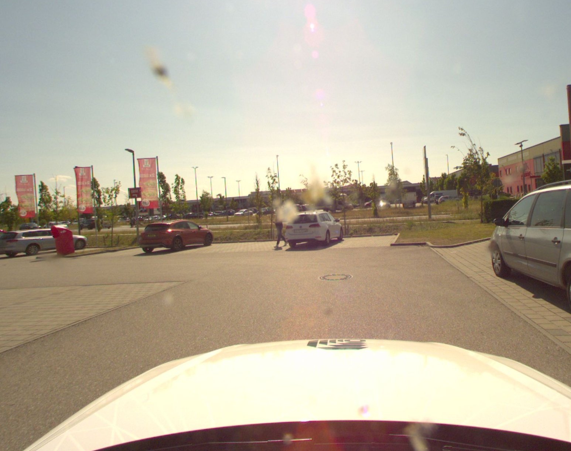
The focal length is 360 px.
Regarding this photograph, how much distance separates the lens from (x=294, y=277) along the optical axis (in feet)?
26.3

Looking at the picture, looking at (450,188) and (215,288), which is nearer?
(215,288)

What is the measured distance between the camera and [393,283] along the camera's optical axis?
664 cm

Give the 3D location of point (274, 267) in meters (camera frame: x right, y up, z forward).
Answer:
(-0.24, -1.07, 9.68)

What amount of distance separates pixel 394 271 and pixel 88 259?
47.3 feet

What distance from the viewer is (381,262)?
365 inches

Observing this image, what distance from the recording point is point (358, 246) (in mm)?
13723

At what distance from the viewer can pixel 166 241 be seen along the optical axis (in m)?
17.3

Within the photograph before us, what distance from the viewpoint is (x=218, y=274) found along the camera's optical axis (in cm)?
914

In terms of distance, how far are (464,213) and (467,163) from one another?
15.0m

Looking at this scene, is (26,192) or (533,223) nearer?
(533,223)

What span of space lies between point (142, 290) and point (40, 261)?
515 inches

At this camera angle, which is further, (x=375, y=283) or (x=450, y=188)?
(x=450, y=188)

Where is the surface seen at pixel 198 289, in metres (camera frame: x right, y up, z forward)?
(-1.66, -1.22, 7.43)

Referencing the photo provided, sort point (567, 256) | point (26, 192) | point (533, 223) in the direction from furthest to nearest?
point (26, 192) → point (533, 223) → point (567, 256)

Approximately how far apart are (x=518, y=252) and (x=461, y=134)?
17614 millimetres

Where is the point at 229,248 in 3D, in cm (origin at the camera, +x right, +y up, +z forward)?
(-256, -103, 1782)

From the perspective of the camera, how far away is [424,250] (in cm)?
1102

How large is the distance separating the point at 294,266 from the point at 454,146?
16.4m

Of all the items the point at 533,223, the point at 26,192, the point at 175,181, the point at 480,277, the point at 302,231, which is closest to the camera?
the point at 533,223

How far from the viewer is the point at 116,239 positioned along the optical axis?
3520 centimetres

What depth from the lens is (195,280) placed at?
8814 millimetres

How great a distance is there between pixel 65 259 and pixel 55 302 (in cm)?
1211
